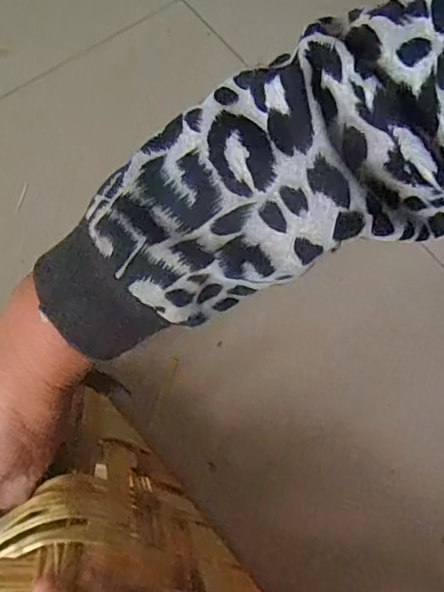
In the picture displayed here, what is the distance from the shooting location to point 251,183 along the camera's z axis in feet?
0.75

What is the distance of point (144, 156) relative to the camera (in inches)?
9.67

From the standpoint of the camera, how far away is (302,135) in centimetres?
21.8

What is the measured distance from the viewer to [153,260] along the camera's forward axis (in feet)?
0.76

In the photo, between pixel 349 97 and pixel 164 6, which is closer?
pixel 349 97

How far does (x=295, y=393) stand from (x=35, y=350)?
0.696 ft

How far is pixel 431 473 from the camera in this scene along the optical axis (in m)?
0.40

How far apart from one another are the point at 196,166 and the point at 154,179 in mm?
21

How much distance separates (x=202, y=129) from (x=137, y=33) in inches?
12.00

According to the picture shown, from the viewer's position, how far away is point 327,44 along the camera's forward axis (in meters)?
0.21

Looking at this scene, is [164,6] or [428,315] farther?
[164,6]

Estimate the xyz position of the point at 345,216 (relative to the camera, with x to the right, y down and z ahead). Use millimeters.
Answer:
(50, -33, 231)

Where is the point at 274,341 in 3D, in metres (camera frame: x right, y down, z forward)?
(0.037, 0.032, 0.417)

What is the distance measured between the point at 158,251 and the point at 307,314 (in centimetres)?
21.0

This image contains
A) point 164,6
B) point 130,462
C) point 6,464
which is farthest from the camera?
point 164,6

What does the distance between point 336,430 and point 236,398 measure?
0.234ft

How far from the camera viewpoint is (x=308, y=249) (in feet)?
0.78

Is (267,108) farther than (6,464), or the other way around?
(6,464)

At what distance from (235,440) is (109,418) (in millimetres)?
88

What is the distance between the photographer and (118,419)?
1.218 ft

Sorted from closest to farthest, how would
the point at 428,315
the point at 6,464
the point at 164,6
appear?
the point at 6,464 → the point at 428,315 → the point at 164,6

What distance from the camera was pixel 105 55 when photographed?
18.52 inches

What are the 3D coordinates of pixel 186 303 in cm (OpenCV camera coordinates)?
(-1.6, 0.3, 24.9)
